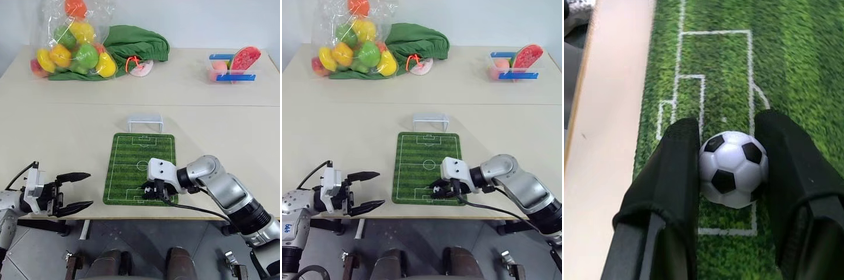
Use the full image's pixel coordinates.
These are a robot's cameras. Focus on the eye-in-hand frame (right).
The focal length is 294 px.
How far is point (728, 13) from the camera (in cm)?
12.4
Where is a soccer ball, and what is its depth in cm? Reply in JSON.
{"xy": [733, 168], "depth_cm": 7.8}
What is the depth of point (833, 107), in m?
0.105
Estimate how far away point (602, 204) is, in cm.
10.3
